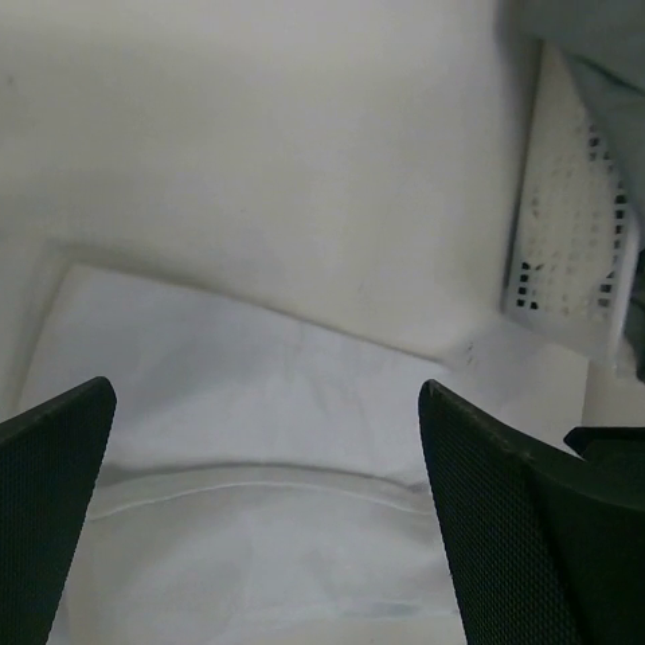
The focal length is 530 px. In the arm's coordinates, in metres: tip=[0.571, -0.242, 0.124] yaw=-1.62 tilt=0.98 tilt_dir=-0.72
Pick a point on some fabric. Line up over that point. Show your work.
Fabric: pixel (640, 57)
Where the gripper would land: (106, 335)
Gap right in the picture ≈ 0.313 m
Gap up in the picture ≈ 0.156 m
Picture right, in the arm's axes = (cos(yaw), sin(yaw)) = (cos(-1.62), sin(-1.62)) = (-0.049, -0.999)
Picture up, in the arm's axes = (-sin(yaw), cos(yaw)) = (0.999, -0.049)
Move = gap right × picture right + gap up × picture up = 0.313 × (-0.049, -0.999) + 0.156 × (0.999, -0.049) = (0.141, -0.320) m
Target = tip + move = (0.571, -0.242) + (0.141, -0.320) = (0.712, -0.562) m
Length of the move = √(0.141² + (-0.320)²) = 0.350 m
Lined up to begin with (within 0.02 m)? 0.350 ≥ 0.02, so no
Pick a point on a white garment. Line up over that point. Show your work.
White garment: pixel (207, 556)
Where the gripper would land: (106, 335)
Gap right in the picture ≈ 0.052 m
Gap up in the picture ≈ -0.129 m
Picture right, in the arm's axes = (cos(yaw), sin(yaw)) = (cos(-1.62), sin(-1.62)) = (-0.049, -0.999)
Picture up, in the arm's axes = (-sin(yaw), cos(yaw)) = (0.999, -0.049)
Move = gap right × picture right + gap up × picture up = 0.052 × (-0.049, -0.999) + (-0.129) × (0.999, -0.049) = (-0.131, -0.046) m
Target = tip + move = (0.571, -0.242) + (-0.131, -0.046) = (0.440, -0.288) m
Length of the move = √((-0.131)² + (-0.046)²) = 0.139 m
Lined up to begin with (within 0.02 m)? 0.139 ≥ 0.02, so no
